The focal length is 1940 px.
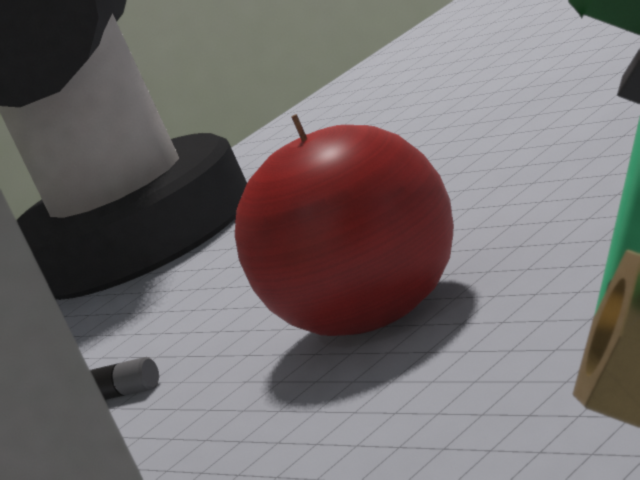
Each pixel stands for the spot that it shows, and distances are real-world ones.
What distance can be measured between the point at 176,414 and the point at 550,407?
187 millimetres

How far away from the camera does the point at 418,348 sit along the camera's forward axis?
70.3 cm

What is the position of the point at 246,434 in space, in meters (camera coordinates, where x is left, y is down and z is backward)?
(0.026, 0.070, -0.694)

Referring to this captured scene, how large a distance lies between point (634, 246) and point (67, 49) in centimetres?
61.7

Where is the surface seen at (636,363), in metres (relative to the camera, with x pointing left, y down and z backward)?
(-0.049, 0.019, -0.297)

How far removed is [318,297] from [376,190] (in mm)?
45

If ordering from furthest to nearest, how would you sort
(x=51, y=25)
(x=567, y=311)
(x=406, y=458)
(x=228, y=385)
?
(x=51, y=25), (x=228, y=385), (x=567, y=311), (x=406, y=458)

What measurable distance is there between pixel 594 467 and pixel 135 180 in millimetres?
448

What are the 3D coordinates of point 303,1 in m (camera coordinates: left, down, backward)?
(0.031, -0.441, -3.577)

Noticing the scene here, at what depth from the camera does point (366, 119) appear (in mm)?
1053

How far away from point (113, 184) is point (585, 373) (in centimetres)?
66.2

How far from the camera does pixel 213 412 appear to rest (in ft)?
2.391

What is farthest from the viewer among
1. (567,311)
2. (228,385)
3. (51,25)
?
(51,25)

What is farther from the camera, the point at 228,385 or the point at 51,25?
the point at 51,25

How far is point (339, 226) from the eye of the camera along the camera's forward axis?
0.697 metres

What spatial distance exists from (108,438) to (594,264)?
0.410 m

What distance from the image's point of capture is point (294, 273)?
2.312 feet

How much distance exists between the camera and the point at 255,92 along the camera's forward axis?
144.11 inches

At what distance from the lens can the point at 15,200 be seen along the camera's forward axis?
3.836 meters

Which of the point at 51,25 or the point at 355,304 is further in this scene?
the point at 51,25

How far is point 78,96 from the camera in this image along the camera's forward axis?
3.100 ft

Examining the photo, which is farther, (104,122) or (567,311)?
(104,122)

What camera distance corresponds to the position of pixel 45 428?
1.006 ft
